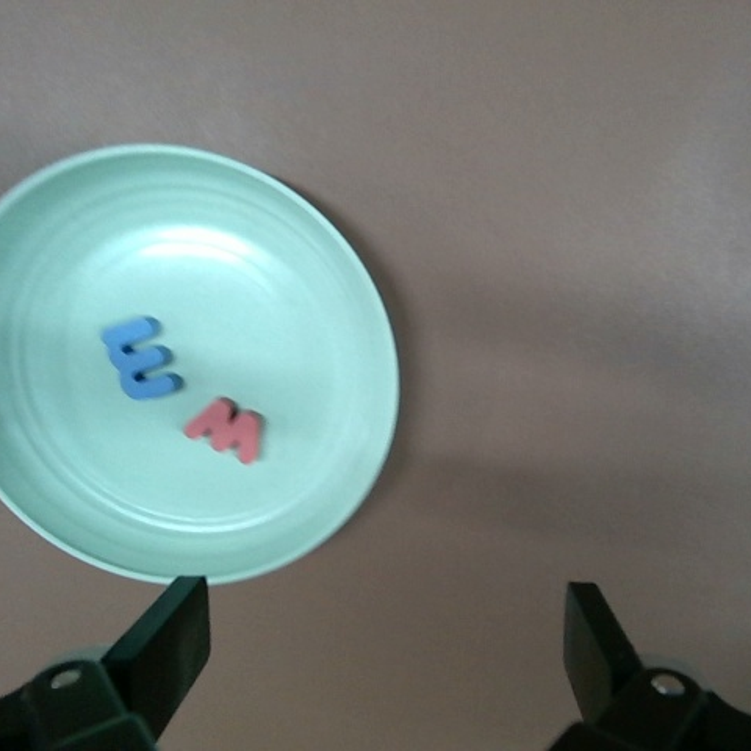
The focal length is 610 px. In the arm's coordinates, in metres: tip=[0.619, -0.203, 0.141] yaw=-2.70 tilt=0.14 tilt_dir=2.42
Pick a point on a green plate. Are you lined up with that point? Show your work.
Green plate: at (179, 235)
Where the gripper would land: (388, 462)
Offset right in the picture ≈ -0.091 m
Offset up in the picture ≈ 0.104 m
Picture right, in the arm's axes = (cos(yaw), sin(yaw)) = (cos(-2.70), sin(-2.70)) = (-0.904, -0.427)
Picture up, in the arm's axes = (-sin(yaw), cos(yaw)) = (0.427, -0.904)
Move = offset right * picture right + offset up * picture up = -0.091 * (-0.904, -0.427) + 0.104 * (0.427, -0.904) = (0.127, -0.055) m
Goal = tip + move = (0.619, -0.203) + (0.127, -0.055) = (0.746, -0.258) m
Distance to move = sqrt(0.127^2 + (-0.055)^2) = 0.138 m
Lined up (within 0.02 m)? 0.138 >= 0.02, so no
